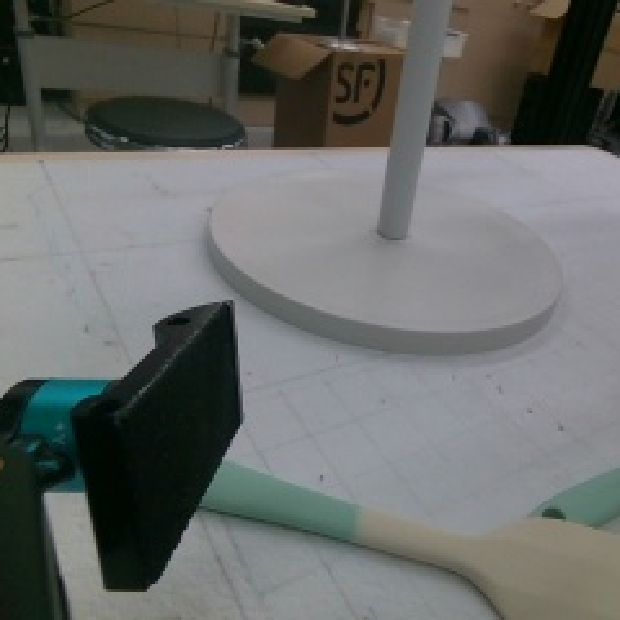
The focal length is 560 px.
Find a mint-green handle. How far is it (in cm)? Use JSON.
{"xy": [600, 497], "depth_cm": 19.5}
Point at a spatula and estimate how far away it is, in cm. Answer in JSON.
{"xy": [554, 569], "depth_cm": 16.7}
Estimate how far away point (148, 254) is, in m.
0.290
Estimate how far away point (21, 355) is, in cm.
21.1
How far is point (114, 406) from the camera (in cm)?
6.7
